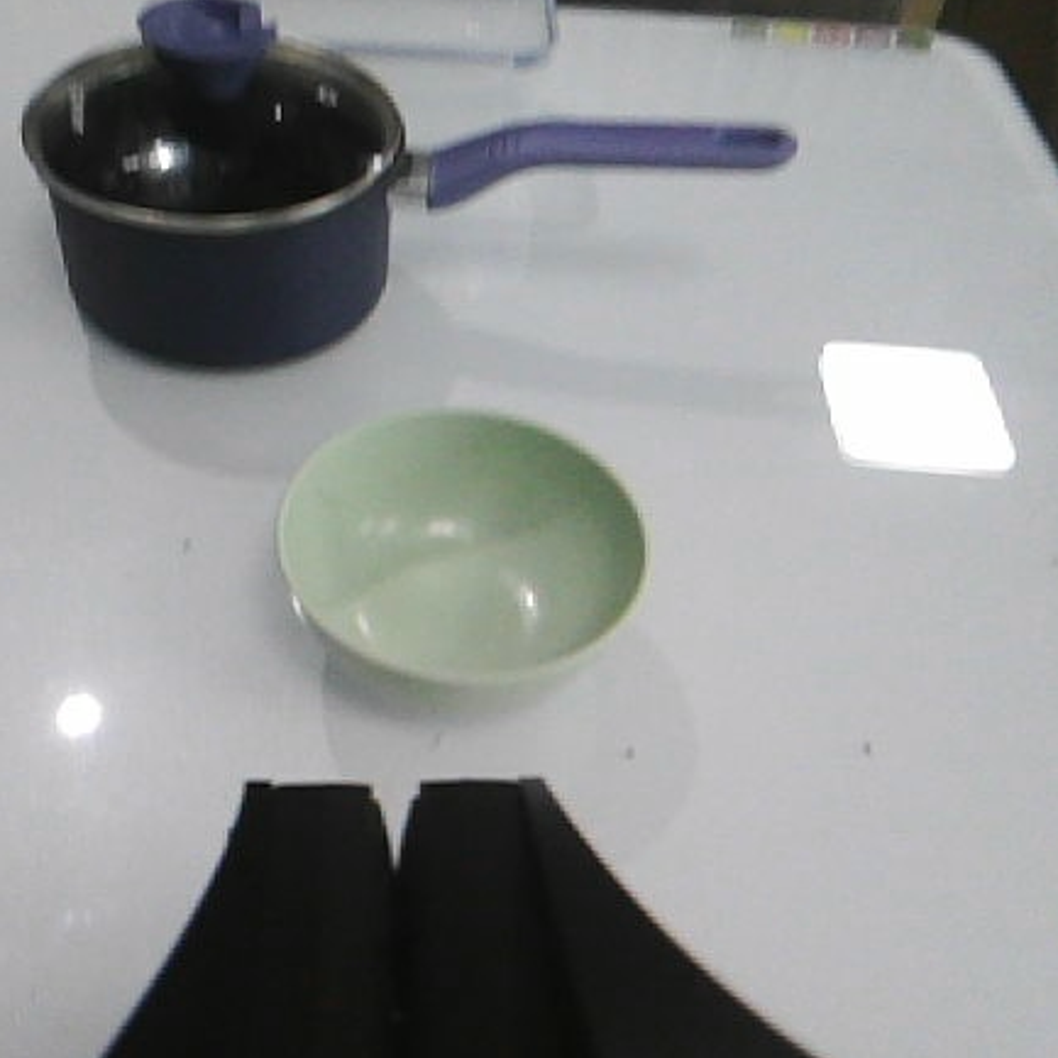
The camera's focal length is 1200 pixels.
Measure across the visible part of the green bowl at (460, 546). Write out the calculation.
Actual size ≈ 13.4 cm
Edges: (279, 548), (643, 548)
Size in pixels = 643 − 279 = 364 px
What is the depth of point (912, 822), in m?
0.430
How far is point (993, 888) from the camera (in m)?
0.415
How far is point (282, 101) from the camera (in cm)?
57.4
